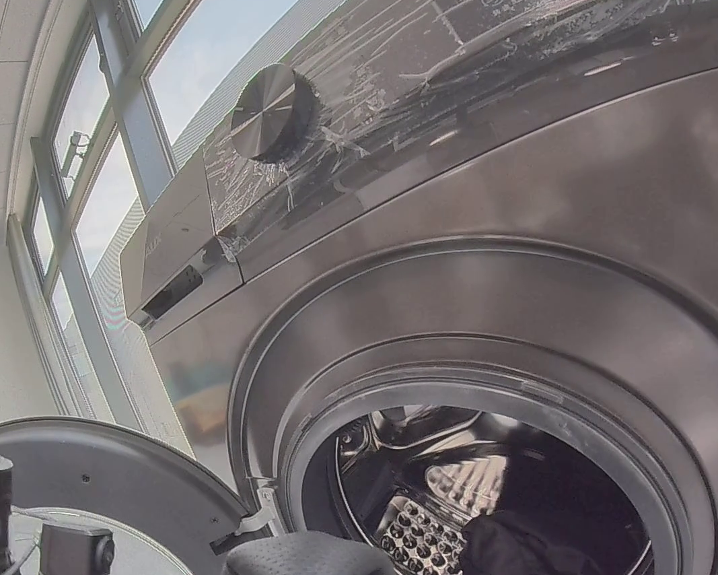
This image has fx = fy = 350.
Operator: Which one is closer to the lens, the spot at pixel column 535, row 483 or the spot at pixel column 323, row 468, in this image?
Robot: the spot at pixel column 323, row 468
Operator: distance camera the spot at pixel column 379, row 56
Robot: 17.0 cm
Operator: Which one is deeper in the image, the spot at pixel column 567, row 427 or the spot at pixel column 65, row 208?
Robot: the spot at pixel column 65, row 208
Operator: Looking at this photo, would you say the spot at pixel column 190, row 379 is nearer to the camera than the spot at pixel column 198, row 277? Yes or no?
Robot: no
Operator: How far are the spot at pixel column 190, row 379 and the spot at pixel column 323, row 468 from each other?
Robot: 16.5 cm
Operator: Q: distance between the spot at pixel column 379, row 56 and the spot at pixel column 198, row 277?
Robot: 20.9 cm
